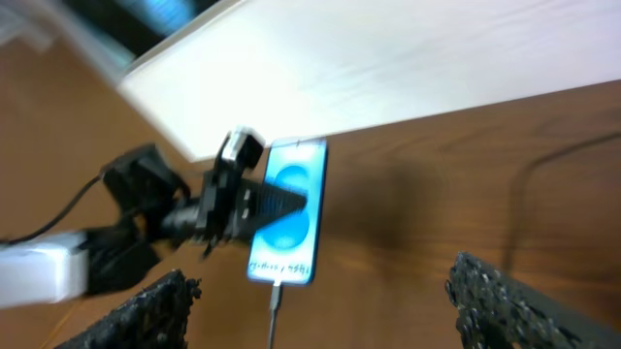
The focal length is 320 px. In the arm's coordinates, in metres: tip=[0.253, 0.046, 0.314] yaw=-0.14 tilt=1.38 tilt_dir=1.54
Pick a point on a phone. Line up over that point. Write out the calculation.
Phone: at (283, 250)
Where the gripper would land: below the picture
Error right in the picture ~ -0.106 m
Error up in the picture ~ 0.154 m
Picture right, in the arm's axes = (cos(yaw), sin(yaw)) = (cos(-0.14), sin(-0.14)) = (0.990, -0.140)
Picture up, in the arm's axes = (-sin(yaw), cos(yaw)) = (0.140, 0.990)
Move = error right * picture right + error up * picture up = -0.106 * (0.990, -0.140) + 0.154 * (0.140, 0.990) = (-0.083, 0.167) m
Target = tip + move = (0.253, 0.046) + (-0.083, 0.167) = (0.170, 0.213) m
Length of the move = sqrt((-0.083)**2 + 0.167**2) = 0.186 m
Lined up before the move (within 0.02 m)? 0.186 >= 0.02, so no
